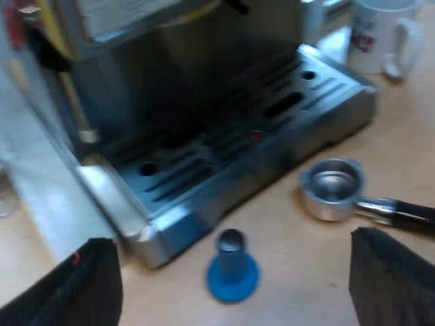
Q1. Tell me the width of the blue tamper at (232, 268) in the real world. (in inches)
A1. 1.8in wide.

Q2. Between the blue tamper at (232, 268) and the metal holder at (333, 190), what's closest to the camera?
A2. the blue tamper

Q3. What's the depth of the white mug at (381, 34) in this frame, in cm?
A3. About 52.9cm.

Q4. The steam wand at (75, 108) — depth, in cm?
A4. The depth is 38.8cm.

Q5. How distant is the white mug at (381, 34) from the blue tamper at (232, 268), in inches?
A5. Just about 14.5in.

